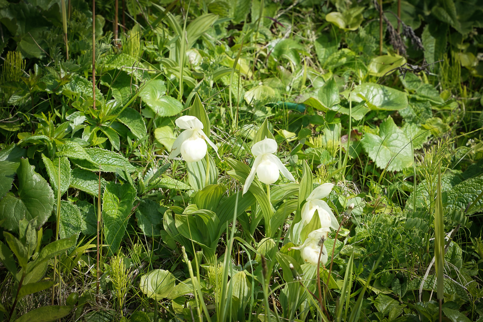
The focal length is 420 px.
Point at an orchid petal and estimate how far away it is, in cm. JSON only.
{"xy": [251, 174], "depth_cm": 50.0}
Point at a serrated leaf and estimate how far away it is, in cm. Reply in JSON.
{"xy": [116, 213], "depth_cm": 58.9}
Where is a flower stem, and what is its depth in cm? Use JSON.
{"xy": [207, 170], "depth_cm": 56.2}
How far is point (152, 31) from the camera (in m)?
0.859
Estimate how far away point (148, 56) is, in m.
0.828
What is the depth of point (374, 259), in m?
0.563
